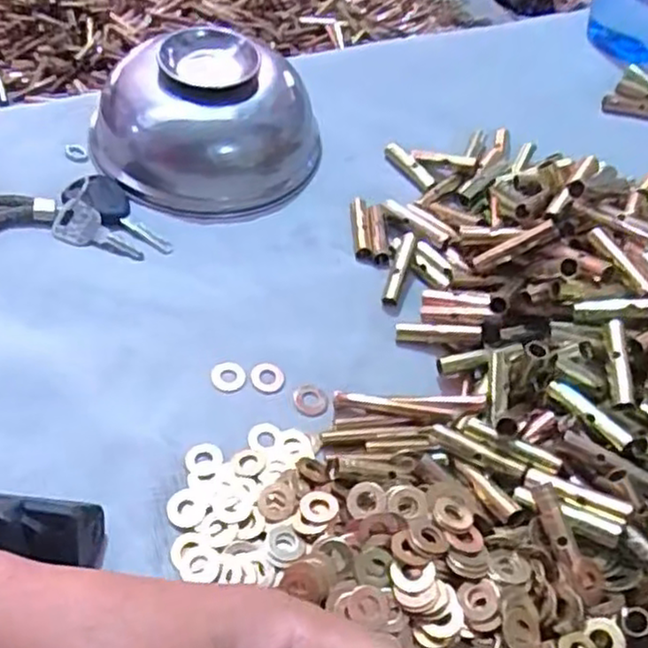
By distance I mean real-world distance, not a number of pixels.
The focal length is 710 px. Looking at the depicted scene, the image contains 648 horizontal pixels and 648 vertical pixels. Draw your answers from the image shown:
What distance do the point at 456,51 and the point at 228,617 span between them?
48.7 centimetres

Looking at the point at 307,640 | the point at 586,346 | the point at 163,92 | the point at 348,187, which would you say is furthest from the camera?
the point at 348,187

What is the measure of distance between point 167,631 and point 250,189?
0.290 m

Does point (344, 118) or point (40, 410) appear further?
point (344, 118)

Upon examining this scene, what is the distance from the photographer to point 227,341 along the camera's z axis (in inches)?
14.00

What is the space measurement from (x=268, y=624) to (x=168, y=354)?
0.173m

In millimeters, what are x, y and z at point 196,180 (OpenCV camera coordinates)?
(-76, -84, 422)

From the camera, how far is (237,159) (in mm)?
424

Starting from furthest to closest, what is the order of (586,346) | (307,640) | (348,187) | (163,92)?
(348,187)
(163,92)
(586,346)
(307,640)

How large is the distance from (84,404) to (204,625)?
0.146 meters

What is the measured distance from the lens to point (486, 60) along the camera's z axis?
1.883 ft

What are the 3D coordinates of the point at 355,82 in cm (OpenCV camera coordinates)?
(2.1, -17.0, 51.9)

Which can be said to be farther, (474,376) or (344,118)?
(344,118)

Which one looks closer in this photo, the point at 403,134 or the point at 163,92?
the point at 163,92

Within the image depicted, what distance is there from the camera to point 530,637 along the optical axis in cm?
26.3

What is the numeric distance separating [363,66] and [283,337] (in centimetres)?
25.9

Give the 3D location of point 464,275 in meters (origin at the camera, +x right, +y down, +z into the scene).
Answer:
(0.076, -0.025, 0.398)

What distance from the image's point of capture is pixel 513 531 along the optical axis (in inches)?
11.58

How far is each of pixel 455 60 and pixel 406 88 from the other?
6.5 centimetres

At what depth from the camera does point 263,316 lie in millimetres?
373

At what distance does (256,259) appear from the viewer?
15.63 inches

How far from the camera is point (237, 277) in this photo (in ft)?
1.263

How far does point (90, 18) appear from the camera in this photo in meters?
0.797
